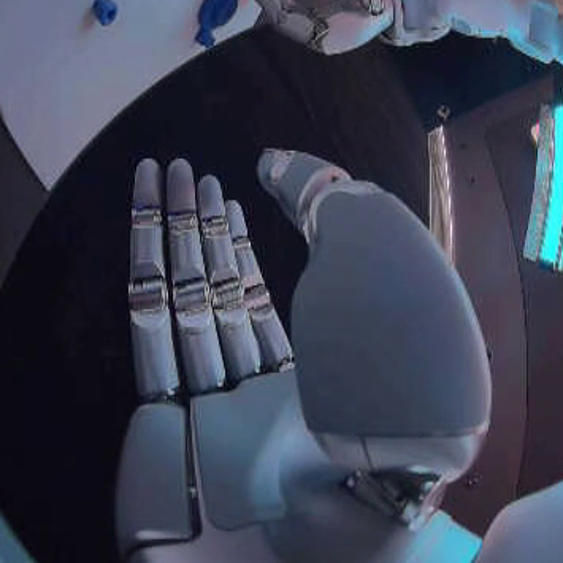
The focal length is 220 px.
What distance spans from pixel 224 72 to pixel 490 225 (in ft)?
7.252

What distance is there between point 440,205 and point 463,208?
27.0 centimetres

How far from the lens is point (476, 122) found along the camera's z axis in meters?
1.463

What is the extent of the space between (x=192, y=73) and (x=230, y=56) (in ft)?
0.268

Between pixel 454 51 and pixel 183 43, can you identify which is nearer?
pixel 183 43

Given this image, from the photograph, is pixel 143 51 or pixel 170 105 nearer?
pixel 143 51

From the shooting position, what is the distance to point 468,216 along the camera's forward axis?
1490mm

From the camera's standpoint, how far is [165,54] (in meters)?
0.164

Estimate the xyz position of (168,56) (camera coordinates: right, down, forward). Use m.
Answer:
(-0.137, -0.202, 0.170)

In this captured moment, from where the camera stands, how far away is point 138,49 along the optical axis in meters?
0.124

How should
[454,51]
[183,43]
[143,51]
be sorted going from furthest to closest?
[454,51], [183,43], [143,51]

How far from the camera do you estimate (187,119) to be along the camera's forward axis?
22.7cm

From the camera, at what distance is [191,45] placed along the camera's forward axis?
18.6 centimetres

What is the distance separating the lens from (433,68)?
1397 millimetres

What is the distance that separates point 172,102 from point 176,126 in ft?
0.092

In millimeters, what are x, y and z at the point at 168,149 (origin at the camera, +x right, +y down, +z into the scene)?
(-137, -120, 214)

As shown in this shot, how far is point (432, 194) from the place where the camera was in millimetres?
1862

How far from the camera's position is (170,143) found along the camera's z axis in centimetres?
21.5

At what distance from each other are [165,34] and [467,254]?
7.260 ft

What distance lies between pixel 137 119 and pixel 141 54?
65 mm

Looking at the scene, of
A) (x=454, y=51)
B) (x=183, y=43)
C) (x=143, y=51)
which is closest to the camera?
(x=143, y=51)

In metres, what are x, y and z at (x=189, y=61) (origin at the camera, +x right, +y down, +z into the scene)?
(-0.134, -0.237, 0.214)
